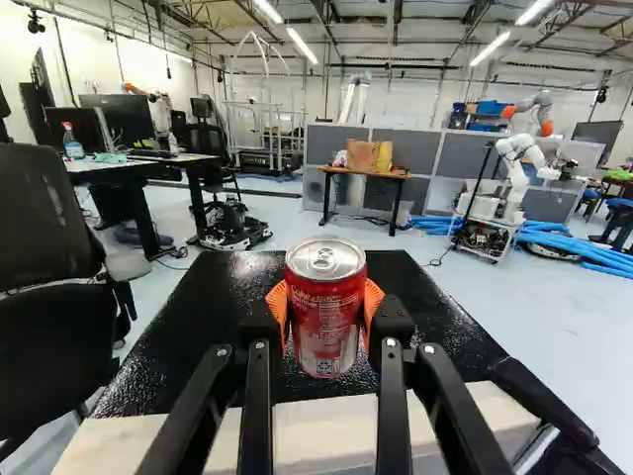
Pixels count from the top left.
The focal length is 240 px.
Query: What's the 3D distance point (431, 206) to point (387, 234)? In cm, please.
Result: 80.9 cm
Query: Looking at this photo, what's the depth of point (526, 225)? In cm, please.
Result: 294.1 cm
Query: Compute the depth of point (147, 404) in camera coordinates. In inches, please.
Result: 8.5 in
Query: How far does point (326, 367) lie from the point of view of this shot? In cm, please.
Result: 18.9 cm
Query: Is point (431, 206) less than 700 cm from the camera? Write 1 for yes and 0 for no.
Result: 1
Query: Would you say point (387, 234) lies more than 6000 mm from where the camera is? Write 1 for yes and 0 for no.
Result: 0
